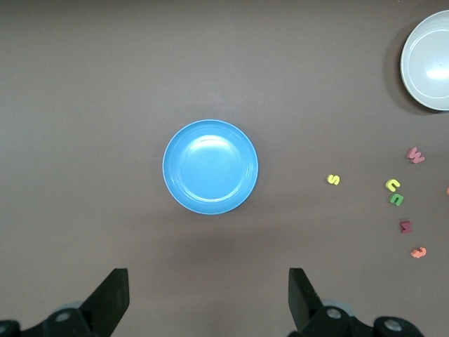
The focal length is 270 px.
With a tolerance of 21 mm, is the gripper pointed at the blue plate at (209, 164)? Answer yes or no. No.
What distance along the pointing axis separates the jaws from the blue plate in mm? 424
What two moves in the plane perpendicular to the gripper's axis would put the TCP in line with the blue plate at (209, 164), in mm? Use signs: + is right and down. -27, -40
